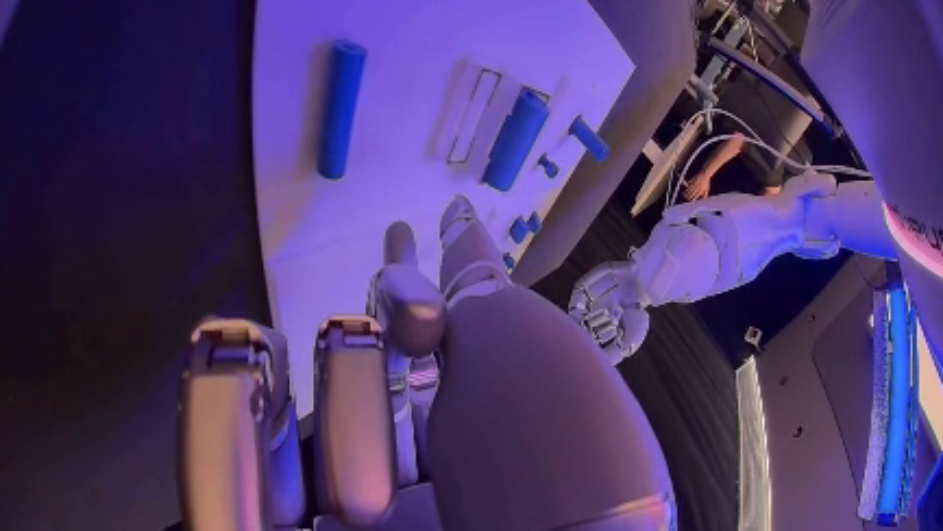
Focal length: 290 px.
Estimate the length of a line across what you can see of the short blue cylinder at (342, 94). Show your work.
Real span ≈ 4.8 cm
Opposite edges: (333, 178), (349, 42)
Span in the image = √((349 - 333)² + (178 - 42)²) = 137 px
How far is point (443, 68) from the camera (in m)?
0.13
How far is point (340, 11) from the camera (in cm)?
8.4
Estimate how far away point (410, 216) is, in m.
0.21
